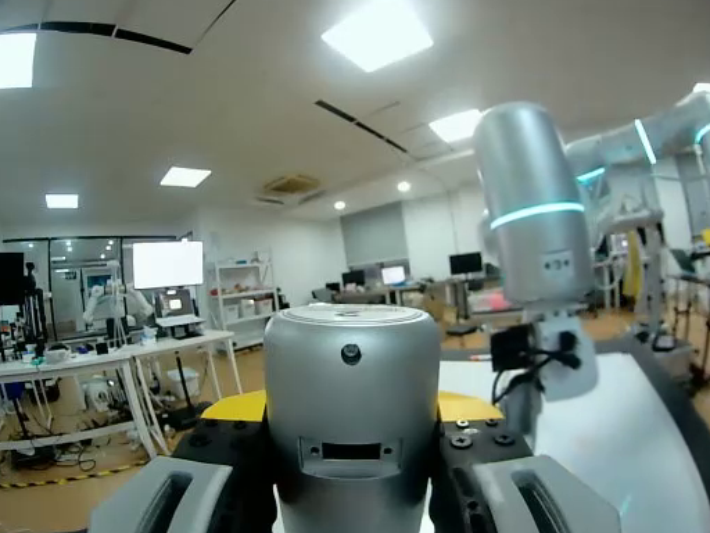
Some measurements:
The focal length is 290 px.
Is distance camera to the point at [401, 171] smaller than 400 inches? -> Yes
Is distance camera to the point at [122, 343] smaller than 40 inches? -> No
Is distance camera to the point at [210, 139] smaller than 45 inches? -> No
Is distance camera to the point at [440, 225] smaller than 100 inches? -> No
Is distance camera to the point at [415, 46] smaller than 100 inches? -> Yes
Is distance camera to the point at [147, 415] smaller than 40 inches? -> No
